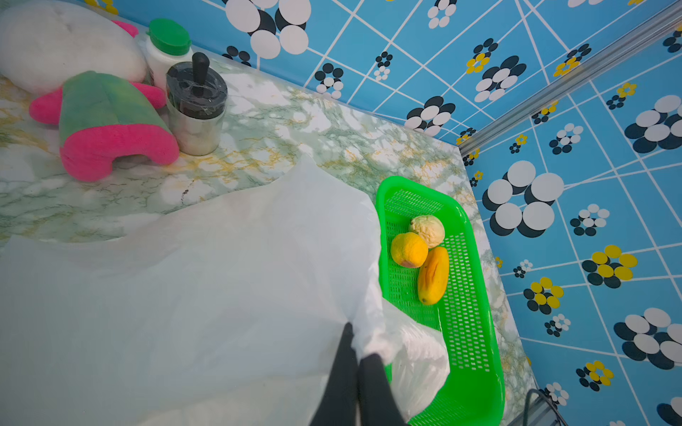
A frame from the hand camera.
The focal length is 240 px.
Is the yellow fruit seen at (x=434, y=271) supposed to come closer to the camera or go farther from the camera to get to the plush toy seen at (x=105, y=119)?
Closer.
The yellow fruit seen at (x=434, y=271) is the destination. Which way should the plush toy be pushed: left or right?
Right.
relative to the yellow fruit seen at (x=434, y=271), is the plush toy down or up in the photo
Up.
